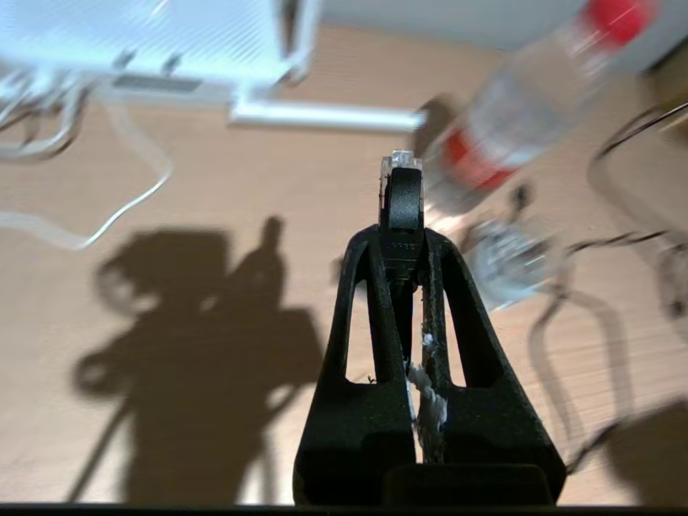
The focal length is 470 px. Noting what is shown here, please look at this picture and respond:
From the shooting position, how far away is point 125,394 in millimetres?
302

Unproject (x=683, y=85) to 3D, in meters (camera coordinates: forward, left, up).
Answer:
(0.562, -0.420, 0.214)

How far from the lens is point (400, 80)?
0.486 meters

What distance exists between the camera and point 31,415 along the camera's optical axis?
283 millimetres

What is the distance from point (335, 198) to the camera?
40.7 centimetres

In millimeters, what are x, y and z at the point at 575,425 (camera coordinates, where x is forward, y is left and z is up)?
(396, -202, -146)

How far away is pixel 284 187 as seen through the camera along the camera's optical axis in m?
0.395

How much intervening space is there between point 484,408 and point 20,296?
325 mm

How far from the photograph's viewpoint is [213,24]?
1.192 ft

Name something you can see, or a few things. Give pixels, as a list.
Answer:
- ethernet cable [57,140]

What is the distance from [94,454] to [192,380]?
0.228 ft

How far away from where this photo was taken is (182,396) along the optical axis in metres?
0.312

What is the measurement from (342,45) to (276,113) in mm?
124

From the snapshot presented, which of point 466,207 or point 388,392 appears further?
point 466,207

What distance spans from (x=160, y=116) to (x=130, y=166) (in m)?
0.052

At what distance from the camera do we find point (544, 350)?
0.413 m

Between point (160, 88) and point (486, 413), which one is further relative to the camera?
point (160, 88)
